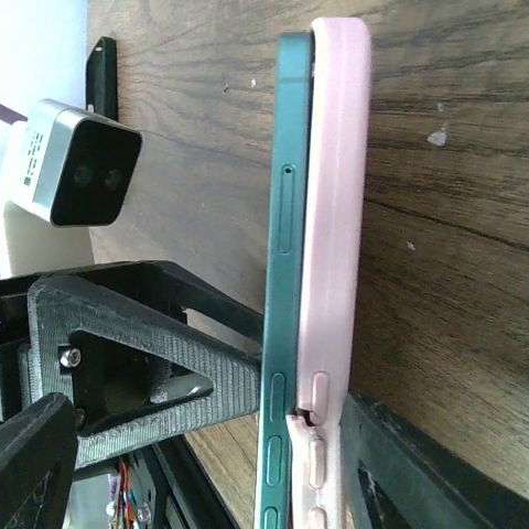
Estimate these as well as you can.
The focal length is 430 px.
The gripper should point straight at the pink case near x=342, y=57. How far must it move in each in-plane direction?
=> Correction is 0.027 m to the right and 0.073 m up.
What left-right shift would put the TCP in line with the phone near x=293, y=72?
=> Looks like 0.017 m to the right.
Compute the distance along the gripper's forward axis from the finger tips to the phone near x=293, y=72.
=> Around 0.028 m forward.
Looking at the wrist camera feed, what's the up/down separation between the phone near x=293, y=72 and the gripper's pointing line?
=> The phone near x=293, y=72 is 0.070 m up.
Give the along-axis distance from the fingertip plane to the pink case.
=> Around 0.027 m forward.
